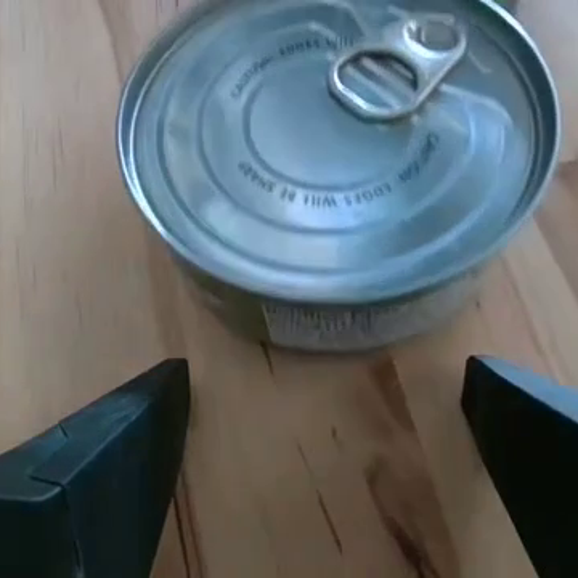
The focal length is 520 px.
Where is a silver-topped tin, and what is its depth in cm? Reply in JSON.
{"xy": [341, 167], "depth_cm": 8.4}
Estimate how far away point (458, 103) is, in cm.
8.7
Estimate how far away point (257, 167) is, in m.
0.085
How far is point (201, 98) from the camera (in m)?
0.089
